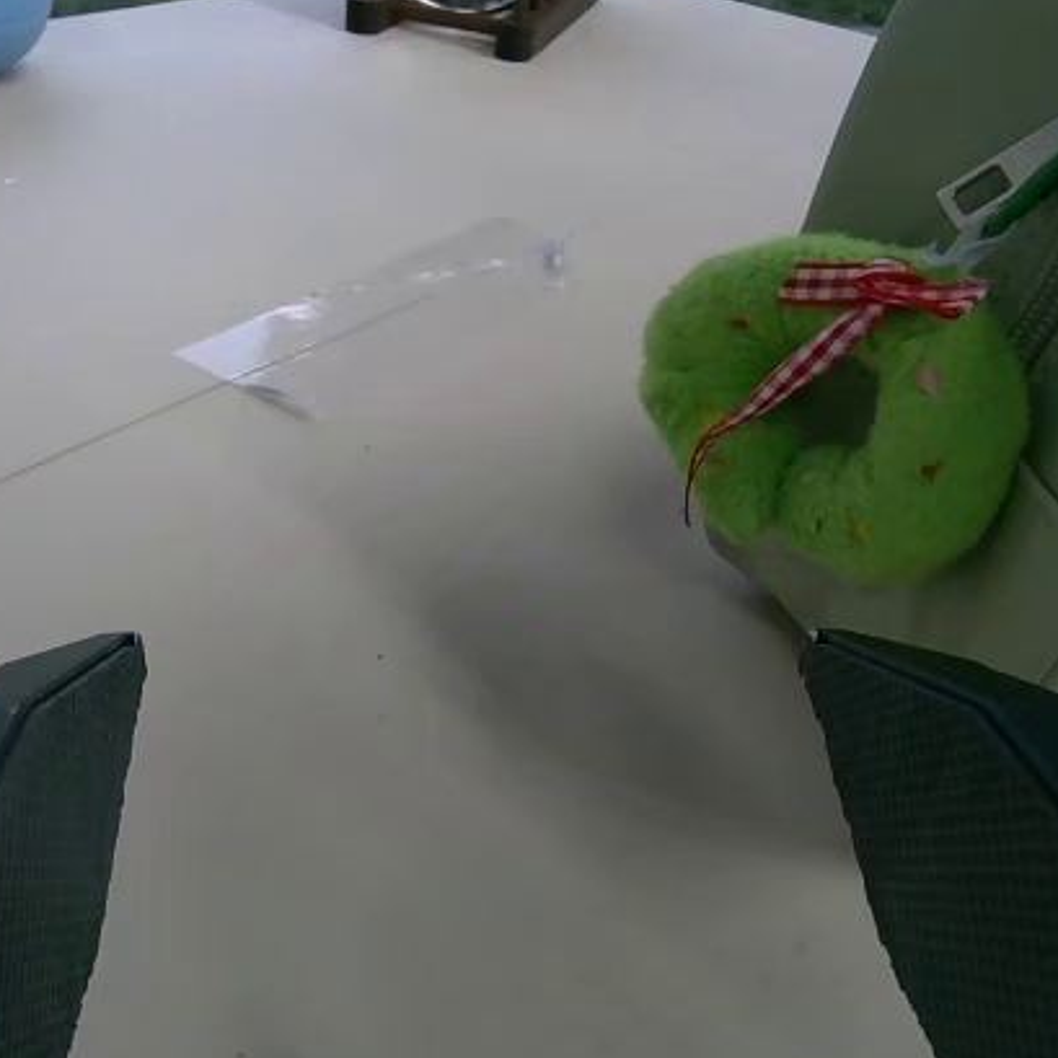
<question>Splitting the photo down the middle, which half would be wrong to throw away if the green plush keychain is needed, left or right?</question>
<answer>Right</answer>
<question>To look directly at the green plush keychain, should a person sharing the camera's viewpoint turn left or right?</question>
<answer>Right</answer>
